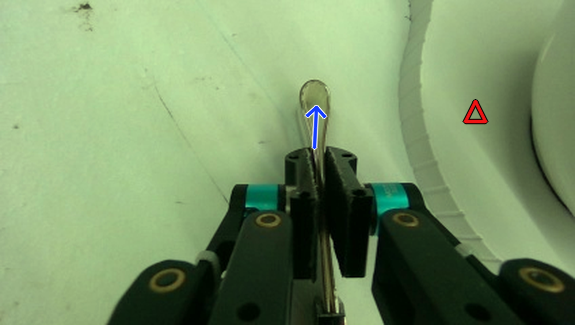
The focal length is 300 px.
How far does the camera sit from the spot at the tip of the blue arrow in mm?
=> 114
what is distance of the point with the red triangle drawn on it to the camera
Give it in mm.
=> 110
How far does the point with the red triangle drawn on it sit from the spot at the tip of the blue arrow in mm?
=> 60
